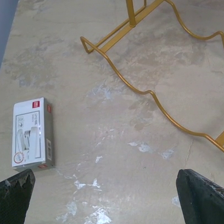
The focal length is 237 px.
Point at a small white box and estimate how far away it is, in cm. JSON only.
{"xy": [32, 134], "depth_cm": 36.2}
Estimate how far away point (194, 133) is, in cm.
35.3
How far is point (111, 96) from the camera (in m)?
0.405
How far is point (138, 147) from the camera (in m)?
0.366
